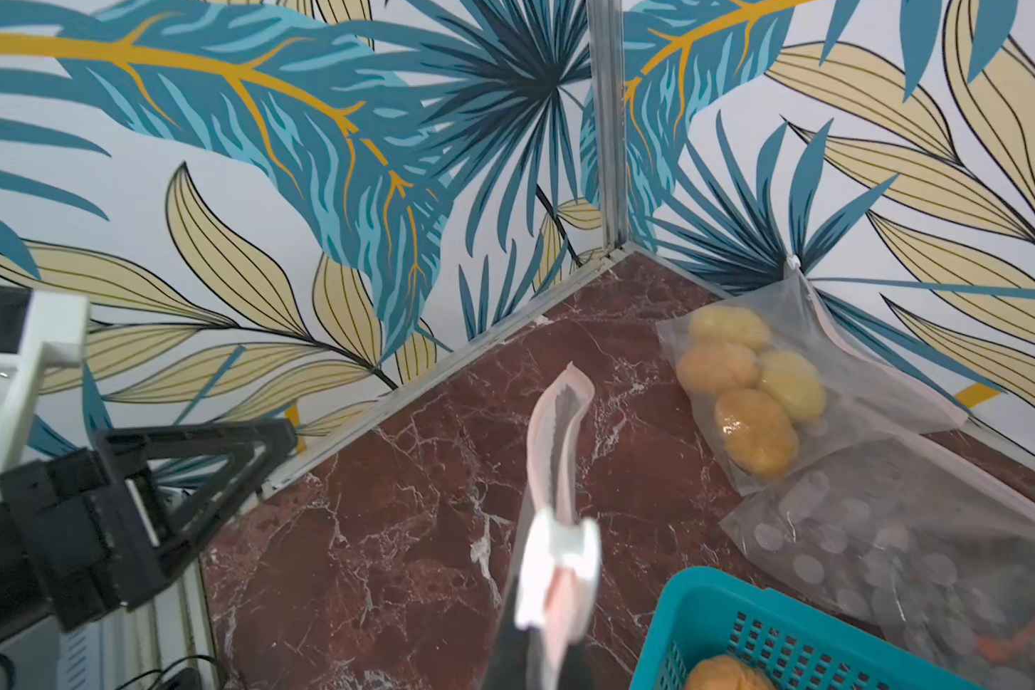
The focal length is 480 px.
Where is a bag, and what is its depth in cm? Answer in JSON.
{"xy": [875, 404], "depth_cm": 47.6}
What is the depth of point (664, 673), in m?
0.323
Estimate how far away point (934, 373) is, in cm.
53.5
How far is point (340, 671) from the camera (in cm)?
43.7
